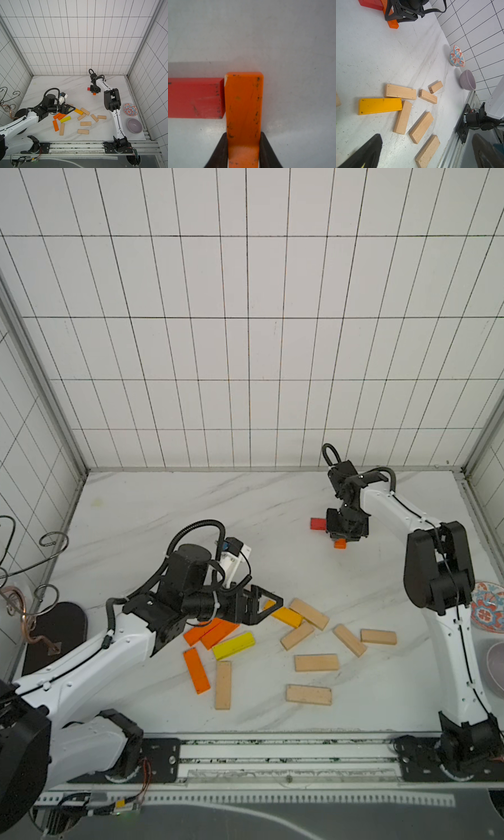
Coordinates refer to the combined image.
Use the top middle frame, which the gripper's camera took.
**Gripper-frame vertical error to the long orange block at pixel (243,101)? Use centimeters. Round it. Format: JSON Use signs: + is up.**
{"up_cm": 4}

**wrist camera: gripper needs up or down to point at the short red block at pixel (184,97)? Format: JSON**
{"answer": "up"}

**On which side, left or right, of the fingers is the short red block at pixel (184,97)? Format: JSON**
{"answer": "left"}

